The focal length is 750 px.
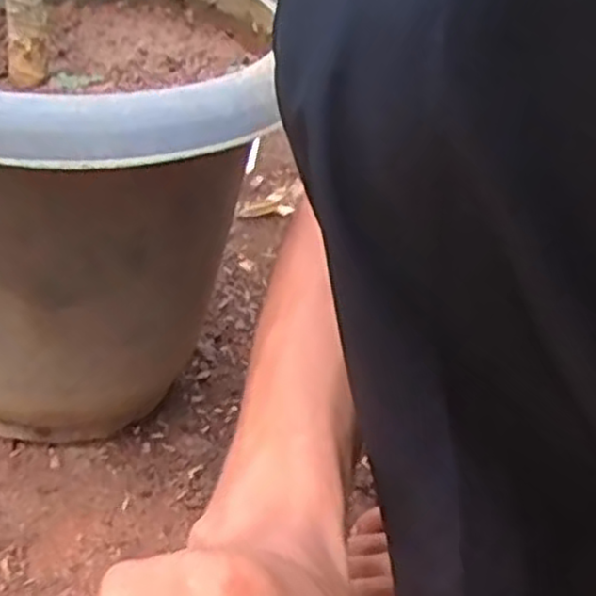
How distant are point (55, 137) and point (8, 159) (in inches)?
0.80

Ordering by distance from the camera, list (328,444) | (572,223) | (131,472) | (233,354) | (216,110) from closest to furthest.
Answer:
1. (572,223)
2. (328,444)
3. (216,110)
4. (131,472)
5. (233,354)

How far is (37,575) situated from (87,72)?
29.5 cm

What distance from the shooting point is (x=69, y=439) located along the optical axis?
1.563 ft

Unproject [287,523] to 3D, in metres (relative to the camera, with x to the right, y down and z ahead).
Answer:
(-0.003, 0.068, 0.222)

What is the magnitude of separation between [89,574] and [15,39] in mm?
300

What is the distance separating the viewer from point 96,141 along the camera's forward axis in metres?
0.300

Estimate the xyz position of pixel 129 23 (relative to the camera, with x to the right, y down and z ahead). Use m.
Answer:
(-0.110, -0.177, 0.486)

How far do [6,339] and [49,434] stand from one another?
106 mm

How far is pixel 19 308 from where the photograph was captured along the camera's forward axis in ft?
1.215

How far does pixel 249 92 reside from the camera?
34.8cm

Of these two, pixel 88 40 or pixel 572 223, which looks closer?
pixel 572 223

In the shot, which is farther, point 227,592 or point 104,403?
point 104,403

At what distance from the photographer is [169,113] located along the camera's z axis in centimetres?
31.8

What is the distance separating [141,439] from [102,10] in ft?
0.939

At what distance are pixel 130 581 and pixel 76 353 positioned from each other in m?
0.268

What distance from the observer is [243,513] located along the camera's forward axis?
0.230m

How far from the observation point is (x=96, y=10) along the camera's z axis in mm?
497

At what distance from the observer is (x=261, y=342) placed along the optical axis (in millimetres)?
316

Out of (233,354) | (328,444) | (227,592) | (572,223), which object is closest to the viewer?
(227,592)

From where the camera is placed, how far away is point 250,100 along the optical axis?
348mm

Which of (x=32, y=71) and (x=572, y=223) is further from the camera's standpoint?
(x=32, y=71)

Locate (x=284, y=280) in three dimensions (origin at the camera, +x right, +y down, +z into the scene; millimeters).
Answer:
(-7, -8, 334)
